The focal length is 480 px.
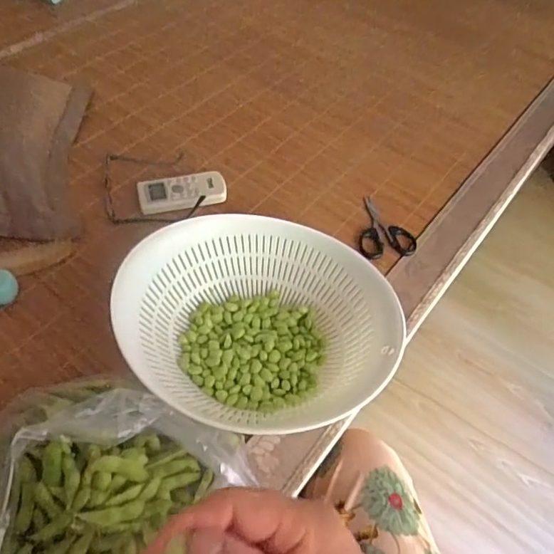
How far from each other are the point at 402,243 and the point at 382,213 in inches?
2.53

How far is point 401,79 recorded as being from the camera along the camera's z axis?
915 mm

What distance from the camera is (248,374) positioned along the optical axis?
0.504 meters

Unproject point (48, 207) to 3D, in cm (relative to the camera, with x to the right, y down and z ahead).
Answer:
(-31.5, -9.5, 66.1)

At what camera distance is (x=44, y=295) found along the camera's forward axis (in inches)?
23.31

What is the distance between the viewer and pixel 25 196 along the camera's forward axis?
65.4 cm

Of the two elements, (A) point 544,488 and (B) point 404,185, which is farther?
(A) point 544,488

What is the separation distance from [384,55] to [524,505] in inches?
36.29

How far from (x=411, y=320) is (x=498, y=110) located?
1.712ft

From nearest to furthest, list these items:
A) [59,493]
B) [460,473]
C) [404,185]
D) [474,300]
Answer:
[59,493]
[404,185]
[460,473]
[474,300]

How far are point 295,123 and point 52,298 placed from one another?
0.493 meters

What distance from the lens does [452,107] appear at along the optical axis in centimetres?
87.8

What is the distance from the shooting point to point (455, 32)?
3.399ft

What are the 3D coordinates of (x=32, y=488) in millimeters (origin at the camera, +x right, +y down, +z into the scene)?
(-205, 177, 402)

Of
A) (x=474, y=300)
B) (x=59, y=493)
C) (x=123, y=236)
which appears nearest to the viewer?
(x=59, y=493)

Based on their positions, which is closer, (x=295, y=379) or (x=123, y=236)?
(x=295, y=379)

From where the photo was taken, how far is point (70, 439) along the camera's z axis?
0.404m

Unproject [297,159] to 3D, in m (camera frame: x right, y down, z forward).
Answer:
(0.033, -0.190, 0.782)

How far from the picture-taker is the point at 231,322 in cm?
55.8

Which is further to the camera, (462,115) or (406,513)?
(462,115)

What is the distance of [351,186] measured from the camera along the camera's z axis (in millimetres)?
740

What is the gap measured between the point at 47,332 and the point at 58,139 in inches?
13.42

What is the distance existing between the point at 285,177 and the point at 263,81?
26.7cm
